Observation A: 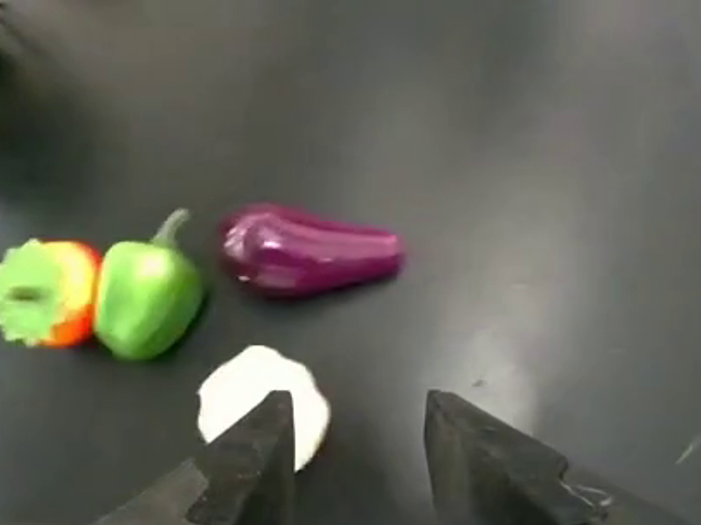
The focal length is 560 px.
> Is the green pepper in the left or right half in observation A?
Left
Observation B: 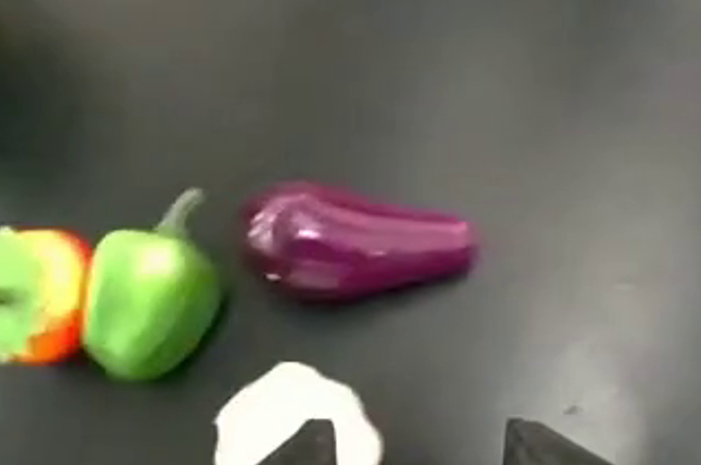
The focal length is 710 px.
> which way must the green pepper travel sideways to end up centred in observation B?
Right
